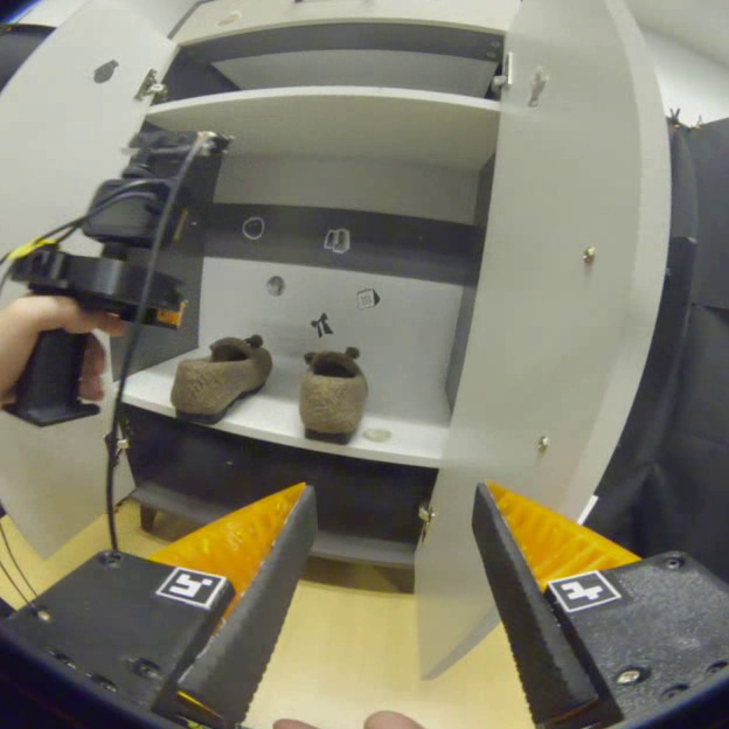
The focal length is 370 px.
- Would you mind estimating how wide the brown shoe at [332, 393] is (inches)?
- 2.9 inches
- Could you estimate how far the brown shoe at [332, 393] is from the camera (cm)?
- 39.7 centimeters
